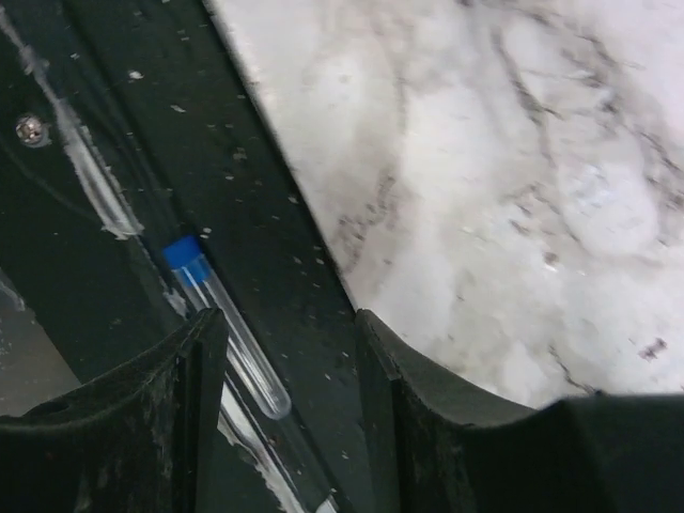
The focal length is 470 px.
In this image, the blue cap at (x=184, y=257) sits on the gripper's left.
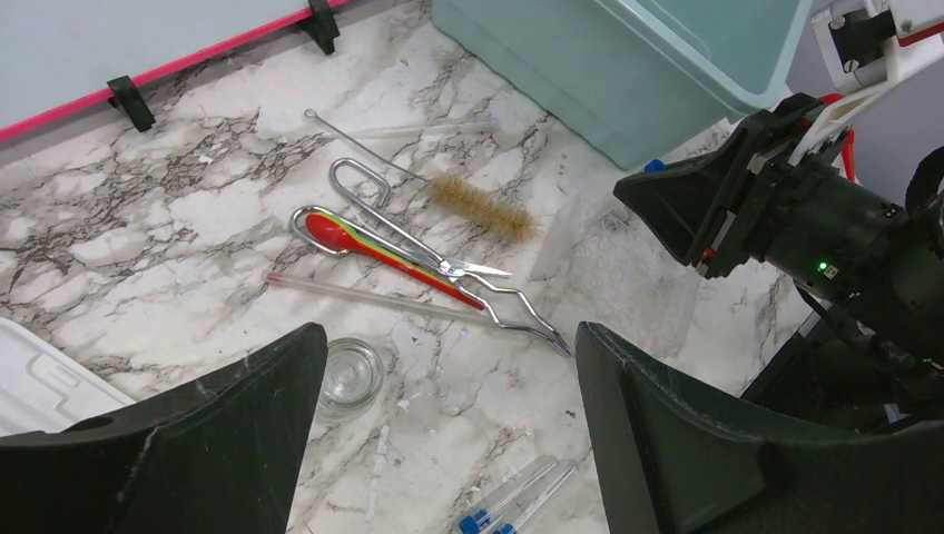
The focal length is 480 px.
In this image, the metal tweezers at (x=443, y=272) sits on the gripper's left.
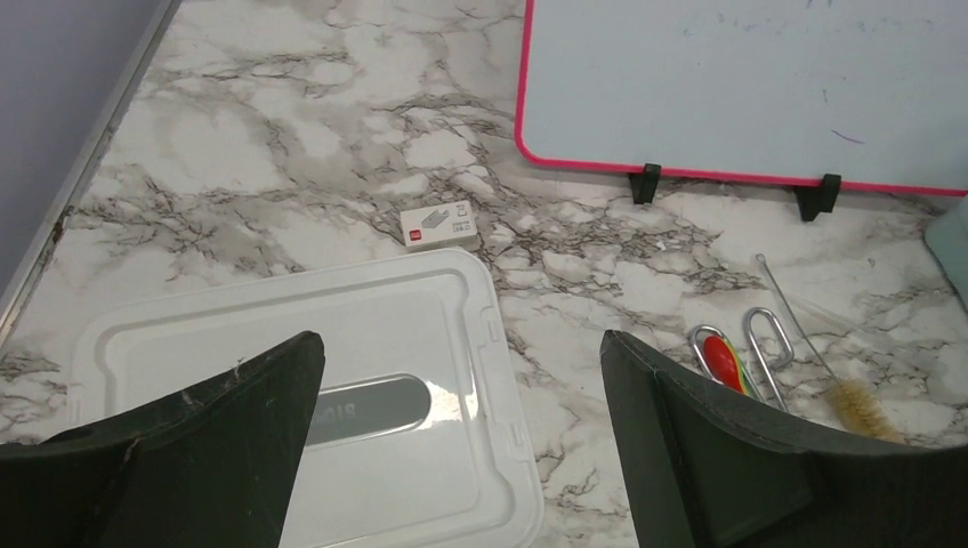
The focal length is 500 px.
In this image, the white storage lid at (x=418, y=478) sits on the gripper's left.
